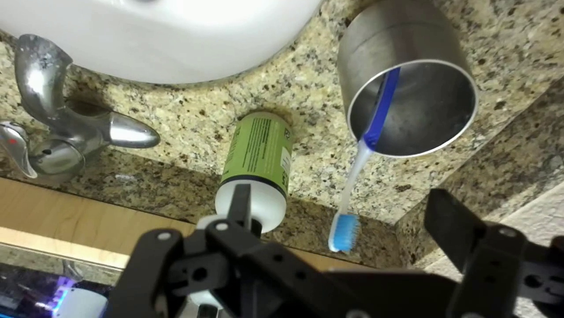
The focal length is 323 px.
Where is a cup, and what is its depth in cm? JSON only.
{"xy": [394, 42], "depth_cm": 19.9}
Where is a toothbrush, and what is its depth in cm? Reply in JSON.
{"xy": [362, 151], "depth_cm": 22.1}
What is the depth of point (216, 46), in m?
0.331
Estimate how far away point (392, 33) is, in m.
0.206
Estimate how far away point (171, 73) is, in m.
0.358
